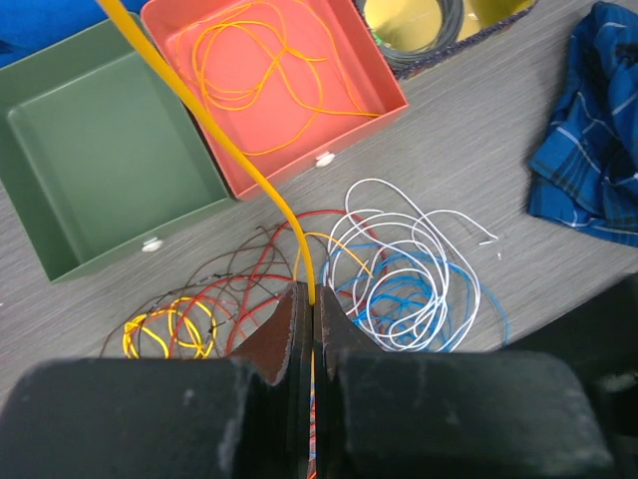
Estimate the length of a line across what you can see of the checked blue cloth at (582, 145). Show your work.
True size ≈ 23.1 cm
Endpoints: (582, 19), (582, 232)
Size in the image = 232 - 19 = 213 px
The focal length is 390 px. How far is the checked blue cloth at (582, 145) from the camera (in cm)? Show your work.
Distance = focal length × true size / size in the image = 390 × 23.1 / 213 = 42.3 cm
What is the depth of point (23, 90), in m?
0.388
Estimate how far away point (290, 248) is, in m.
0.426
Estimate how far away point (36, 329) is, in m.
0.415
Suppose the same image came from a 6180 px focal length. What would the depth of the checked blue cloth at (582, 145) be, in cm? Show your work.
Distance = focal length × true size / size in the image = 6180 × 23.1 / 213 = 670.2 cm
